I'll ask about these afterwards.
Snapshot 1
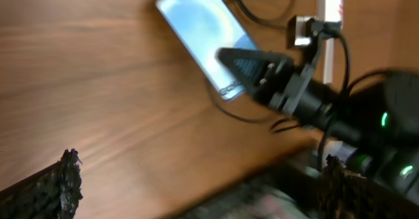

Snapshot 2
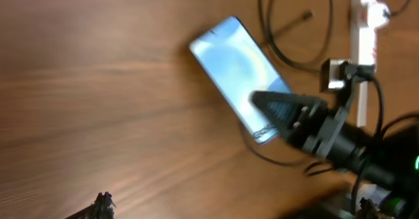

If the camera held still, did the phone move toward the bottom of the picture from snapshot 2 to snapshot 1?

No

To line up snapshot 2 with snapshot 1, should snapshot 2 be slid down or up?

Up

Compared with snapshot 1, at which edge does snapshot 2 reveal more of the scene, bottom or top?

Top

